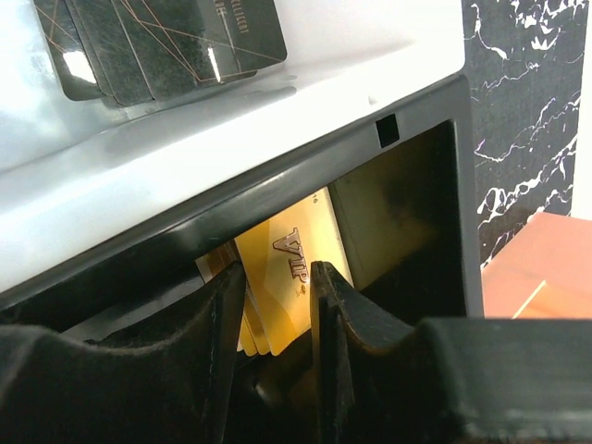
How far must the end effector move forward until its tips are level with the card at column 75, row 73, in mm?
21
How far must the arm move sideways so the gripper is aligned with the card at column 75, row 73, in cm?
5.7 to the left
